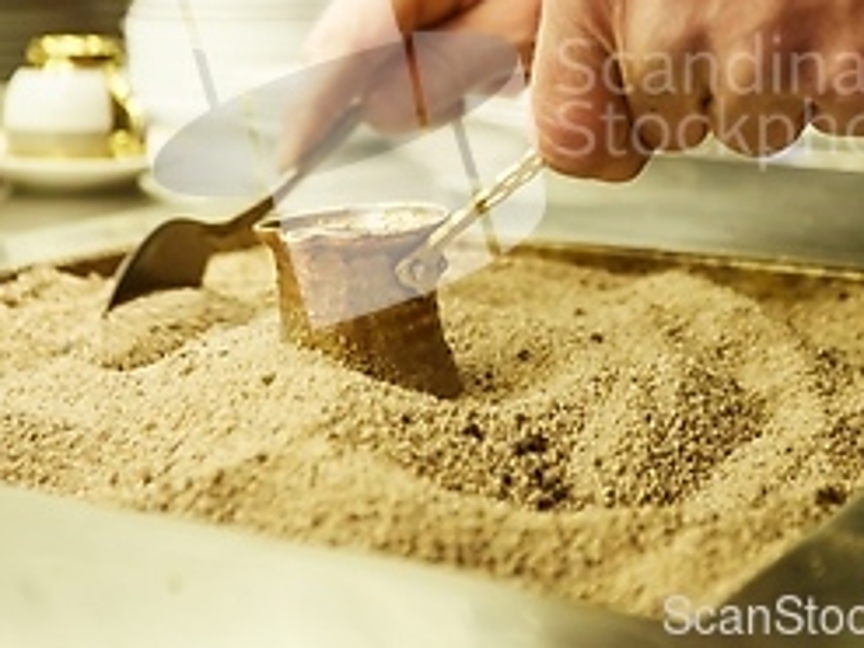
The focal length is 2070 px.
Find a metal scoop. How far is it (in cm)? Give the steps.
Location: (211, 236)
Edges: (103, 309), (362, 117)
Size in pixels = √((362 − 103)² + (309 − 117)²) = 322 px
True size ≈ 13.2 cm
Depth = focal length × true size ÷ size in pixels = 2070 × 13.2 ÷ 322 = 84.9 cm
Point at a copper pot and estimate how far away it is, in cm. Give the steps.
Location: (365, 292)
Edges: (299, 218), (456, 394)
Size in pixels = √((456 − 299)² + (394 − 218)²) = 236 px
True size ≈ 8.1 cm
Depth = focal length × true size ÷ size in pixels = 2070 × 8.1 ÷ 236 = 71.0 cm
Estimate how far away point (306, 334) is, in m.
0.715
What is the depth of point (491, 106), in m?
0.960
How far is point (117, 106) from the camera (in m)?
1.046
